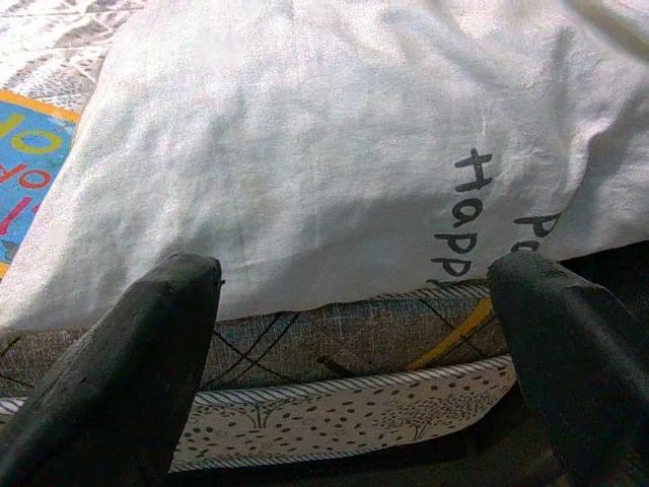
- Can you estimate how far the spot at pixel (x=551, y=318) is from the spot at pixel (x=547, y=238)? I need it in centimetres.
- 15.1 cm.
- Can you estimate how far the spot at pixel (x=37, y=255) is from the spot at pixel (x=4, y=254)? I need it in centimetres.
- 7.3 cm.
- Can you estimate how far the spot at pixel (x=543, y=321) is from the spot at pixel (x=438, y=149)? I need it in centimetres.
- 11.3 cm.
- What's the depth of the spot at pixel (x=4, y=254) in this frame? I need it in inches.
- 8.6 in.
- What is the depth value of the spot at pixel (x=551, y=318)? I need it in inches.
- 3.0 in.
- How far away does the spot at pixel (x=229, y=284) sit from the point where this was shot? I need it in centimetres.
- 18.6 cm.
